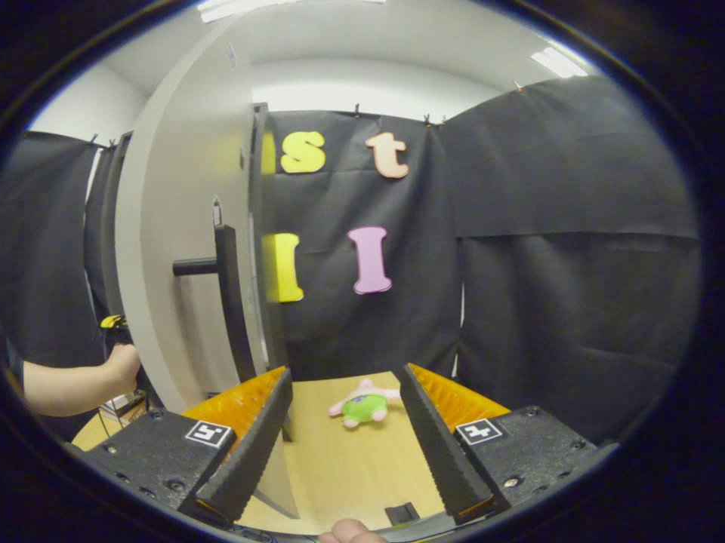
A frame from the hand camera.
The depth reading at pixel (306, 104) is 39.9 inches.
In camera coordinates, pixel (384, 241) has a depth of 40.5 inches.
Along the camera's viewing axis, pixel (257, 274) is 16.0 inches out.
